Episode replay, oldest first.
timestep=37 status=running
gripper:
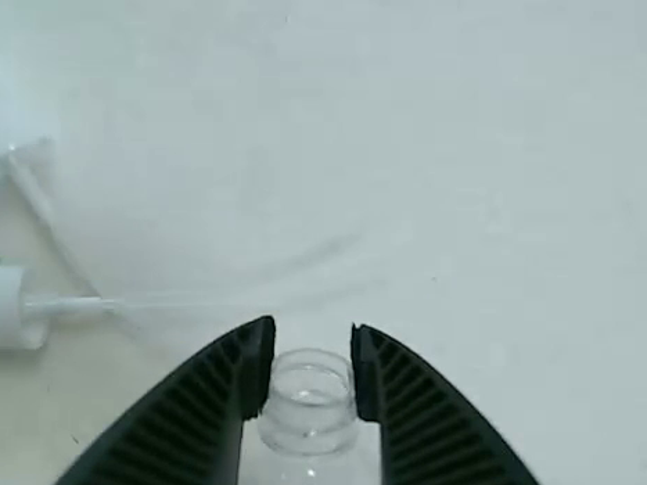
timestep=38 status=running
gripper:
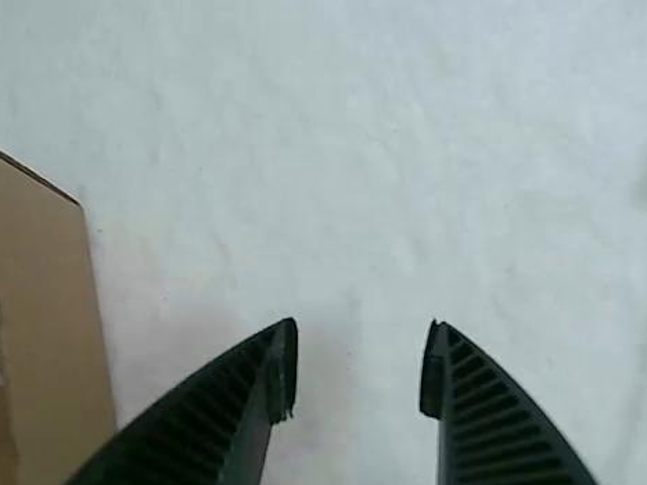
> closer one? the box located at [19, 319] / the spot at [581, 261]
box located at [19, 319]
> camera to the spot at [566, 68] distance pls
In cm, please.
19.7
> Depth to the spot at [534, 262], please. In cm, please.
17.6
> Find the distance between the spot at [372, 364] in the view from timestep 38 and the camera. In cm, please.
17.5
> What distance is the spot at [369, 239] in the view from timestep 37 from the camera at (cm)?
19.1
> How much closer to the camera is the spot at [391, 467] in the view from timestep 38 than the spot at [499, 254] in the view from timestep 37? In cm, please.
3.1
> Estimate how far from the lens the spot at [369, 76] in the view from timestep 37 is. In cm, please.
18.9
